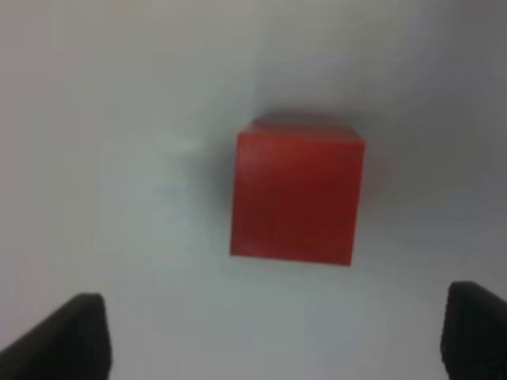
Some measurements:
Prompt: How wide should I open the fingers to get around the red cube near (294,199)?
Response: Somewhere near 4.0cm.

